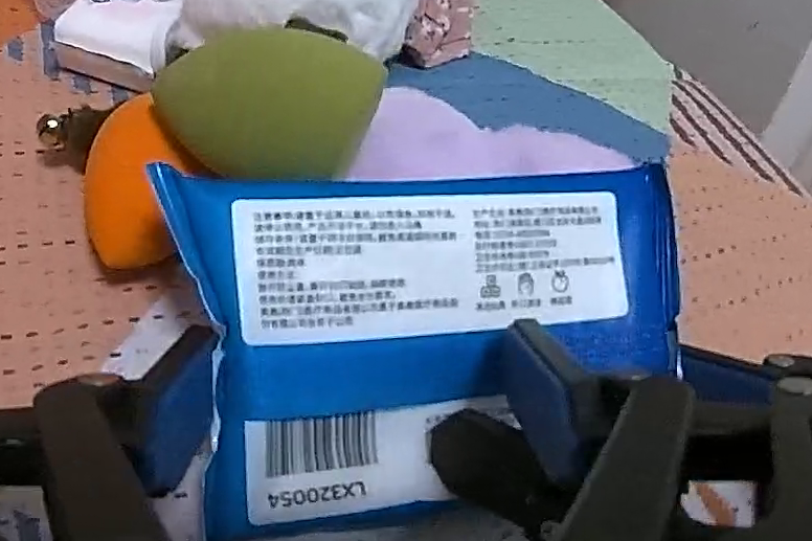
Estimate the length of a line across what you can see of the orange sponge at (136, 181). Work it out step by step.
Real size ≈ 4.0 cm
Opposite edges: (107, 272), (157, 121)
Size in the image = √((157 − 107)² + (272 − 121)²) = 159 px
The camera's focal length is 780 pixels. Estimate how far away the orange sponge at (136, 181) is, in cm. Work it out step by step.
Distance = focal length × real size / size in the image = 780 × 4.0 / 159 = 19.6 cm
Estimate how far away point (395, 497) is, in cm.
14.2
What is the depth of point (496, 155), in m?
0.206
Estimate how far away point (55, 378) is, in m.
0.168
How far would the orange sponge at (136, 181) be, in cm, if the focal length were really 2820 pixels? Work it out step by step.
Distance = focal length × real size / size in the image = 2820 × 4.0 / 159 = 70.9 cm
